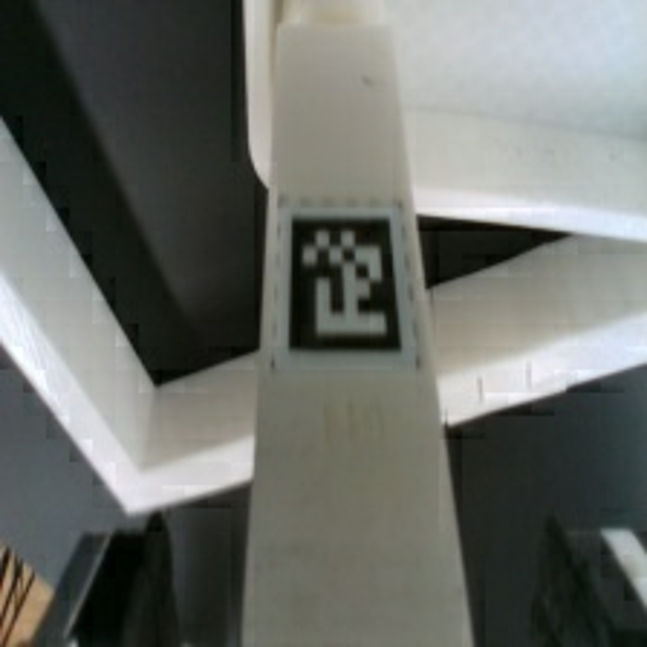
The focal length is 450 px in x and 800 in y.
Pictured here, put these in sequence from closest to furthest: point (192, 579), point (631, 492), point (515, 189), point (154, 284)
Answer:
1. point (515, 189)
2. point (154, 284)
3. point (631, 492)
4. point (192, 579)

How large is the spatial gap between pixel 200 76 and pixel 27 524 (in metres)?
0.264

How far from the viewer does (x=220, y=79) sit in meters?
0.170

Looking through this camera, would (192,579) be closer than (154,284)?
No

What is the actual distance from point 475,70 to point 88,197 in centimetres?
16.0

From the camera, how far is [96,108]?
177mm

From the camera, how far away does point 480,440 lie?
27.1 centimetres

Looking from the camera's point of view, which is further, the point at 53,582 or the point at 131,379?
the point at 53,582

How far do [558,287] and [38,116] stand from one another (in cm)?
21.4

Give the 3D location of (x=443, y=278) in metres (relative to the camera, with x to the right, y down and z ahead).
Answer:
(0.054, -0.010, 0.214)

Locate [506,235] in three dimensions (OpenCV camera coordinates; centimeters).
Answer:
(7.9, -2.1, 20.1)

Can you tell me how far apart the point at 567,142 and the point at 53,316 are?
211mm

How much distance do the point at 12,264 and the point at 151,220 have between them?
0.052 meters

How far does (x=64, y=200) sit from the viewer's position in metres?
0.196

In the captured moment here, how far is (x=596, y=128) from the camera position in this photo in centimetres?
17.4

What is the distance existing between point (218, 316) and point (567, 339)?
0.158 meters

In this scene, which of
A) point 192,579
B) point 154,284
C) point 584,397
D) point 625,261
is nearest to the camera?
point 625,261

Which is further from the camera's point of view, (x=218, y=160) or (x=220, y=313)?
(x=220, y=313)

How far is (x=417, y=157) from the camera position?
16.5 centimetres

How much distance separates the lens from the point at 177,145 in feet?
0.602

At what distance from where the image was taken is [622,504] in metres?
0.304

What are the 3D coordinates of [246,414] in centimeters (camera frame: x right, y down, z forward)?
(-4.0, 2.7, 22.6)

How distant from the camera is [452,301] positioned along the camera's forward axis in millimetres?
210
